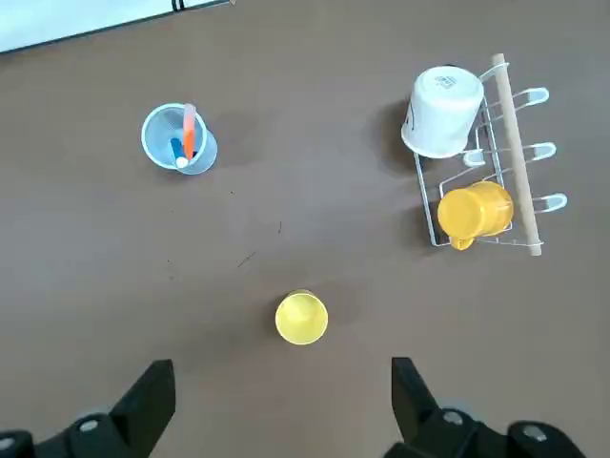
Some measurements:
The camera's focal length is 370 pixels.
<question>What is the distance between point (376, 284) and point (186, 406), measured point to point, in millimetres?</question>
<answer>~382 mm</answer>
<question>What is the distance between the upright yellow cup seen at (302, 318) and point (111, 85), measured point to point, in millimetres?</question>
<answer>~495 mm</answer>
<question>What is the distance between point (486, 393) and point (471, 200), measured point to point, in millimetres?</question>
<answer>~377 mm</answer>
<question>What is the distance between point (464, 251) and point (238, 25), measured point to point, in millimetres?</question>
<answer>~529 mm</answer>
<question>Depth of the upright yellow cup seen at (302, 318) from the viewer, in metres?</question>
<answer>~0.609 m</answer>
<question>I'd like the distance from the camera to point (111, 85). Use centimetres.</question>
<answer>~60.0 cm</answer>
